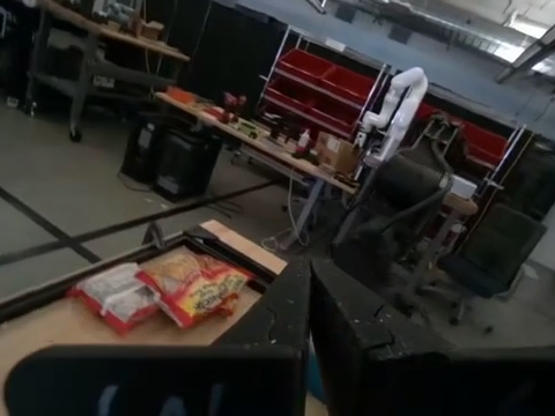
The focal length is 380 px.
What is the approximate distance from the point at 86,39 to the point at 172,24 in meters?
1.757

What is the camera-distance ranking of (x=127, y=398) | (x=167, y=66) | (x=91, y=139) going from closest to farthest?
(x=127, y=398) → (x=91, y=139) → (x=167, y=66)

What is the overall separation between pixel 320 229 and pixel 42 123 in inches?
114.55

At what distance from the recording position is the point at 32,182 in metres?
2.564

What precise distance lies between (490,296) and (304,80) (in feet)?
10.225

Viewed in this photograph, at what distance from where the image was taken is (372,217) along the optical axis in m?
0.428

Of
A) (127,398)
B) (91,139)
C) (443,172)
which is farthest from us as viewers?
(91,139)

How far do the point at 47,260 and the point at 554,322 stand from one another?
496.5 centimetres

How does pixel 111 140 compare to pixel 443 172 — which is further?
pixel 111 140

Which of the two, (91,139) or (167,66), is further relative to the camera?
(167,66)

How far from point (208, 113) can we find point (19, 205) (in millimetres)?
1605

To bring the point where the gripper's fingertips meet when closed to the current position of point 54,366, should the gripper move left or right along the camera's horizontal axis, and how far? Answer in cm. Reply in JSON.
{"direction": "left", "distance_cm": 3.1}

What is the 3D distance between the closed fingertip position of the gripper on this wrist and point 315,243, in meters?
3.444

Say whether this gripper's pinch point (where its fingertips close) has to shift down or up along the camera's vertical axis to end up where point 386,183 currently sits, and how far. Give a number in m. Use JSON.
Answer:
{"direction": "up", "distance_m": 0.049}

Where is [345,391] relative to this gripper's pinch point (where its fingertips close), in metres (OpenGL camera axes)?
(0.003, -0.015, 0.038)

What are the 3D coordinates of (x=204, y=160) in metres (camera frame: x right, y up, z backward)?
(-0.640, 0.419, -3.276)

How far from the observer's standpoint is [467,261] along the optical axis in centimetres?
339.1

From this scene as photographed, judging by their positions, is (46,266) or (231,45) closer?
(46,266)

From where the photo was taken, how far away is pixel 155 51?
4.131m

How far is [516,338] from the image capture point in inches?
132.64

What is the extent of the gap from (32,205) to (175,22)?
3446 millimetres

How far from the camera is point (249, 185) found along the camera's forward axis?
439.1 cm

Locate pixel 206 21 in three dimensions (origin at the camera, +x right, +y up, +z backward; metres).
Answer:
(-0.903, 2.375, -4.759)

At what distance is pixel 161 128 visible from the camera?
3.127 meters

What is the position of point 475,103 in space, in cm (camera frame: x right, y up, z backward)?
(255.6, 134.8, -480.2)

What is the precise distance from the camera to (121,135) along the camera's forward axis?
413.3cm

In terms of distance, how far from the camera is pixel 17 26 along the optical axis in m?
3.388
